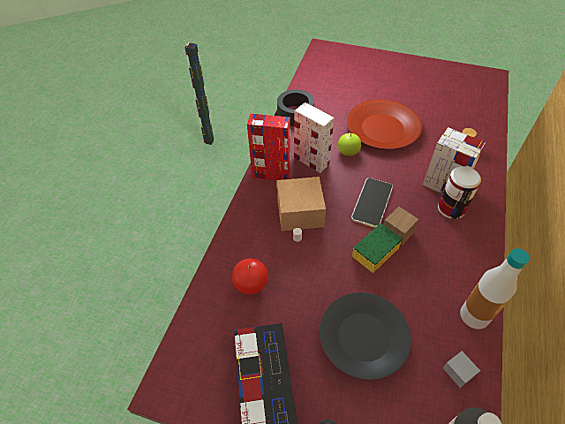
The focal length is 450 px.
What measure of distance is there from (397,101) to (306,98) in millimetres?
283

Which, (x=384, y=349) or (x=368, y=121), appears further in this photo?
(x=368, y=121)

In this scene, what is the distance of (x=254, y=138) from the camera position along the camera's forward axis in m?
1.063

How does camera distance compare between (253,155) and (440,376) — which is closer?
(440,376)

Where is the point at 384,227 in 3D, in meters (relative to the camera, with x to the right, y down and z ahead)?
(0.233, 0.035, 1.025)

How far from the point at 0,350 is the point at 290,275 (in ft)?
4.734

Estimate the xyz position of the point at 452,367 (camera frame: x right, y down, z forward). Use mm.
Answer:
(317, 289, 839)

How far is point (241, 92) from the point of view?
2766mm

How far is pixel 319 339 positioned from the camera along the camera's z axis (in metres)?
0.906

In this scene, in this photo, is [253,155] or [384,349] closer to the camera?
[384,349]

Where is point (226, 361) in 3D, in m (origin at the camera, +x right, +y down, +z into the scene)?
(-0.110, 0.293, 0.881)

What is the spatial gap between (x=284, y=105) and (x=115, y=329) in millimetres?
1165

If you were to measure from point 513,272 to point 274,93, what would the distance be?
7.226 ft

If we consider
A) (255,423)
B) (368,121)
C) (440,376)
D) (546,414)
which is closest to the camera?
(255,423)

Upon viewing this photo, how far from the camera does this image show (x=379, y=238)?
1006mm

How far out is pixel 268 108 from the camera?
2671 mm

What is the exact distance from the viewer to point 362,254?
3.229ft

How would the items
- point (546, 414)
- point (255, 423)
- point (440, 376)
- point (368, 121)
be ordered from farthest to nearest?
point (368, 121), point (546, 414), point (440, 376), point (255, 423)

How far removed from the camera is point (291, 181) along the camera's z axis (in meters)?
1.073

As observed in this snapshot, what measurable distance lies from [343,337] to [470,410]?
10.52 inches

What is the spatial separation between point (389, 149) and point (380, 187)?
151 millimetres

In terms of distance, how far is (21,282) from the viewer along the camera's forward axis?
77.68 inches

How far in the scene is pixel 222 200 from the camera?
2.244 metres
